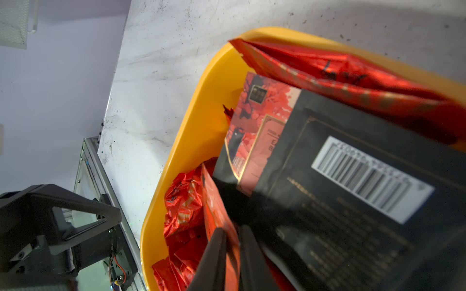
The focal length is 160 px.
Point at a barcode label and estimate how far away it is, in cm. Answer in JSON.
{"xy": [390, 190], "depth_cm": 6.3}
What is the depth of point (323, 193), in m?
0.077
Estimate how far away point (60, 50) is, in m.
0.374
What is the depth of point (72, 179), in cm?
56.0
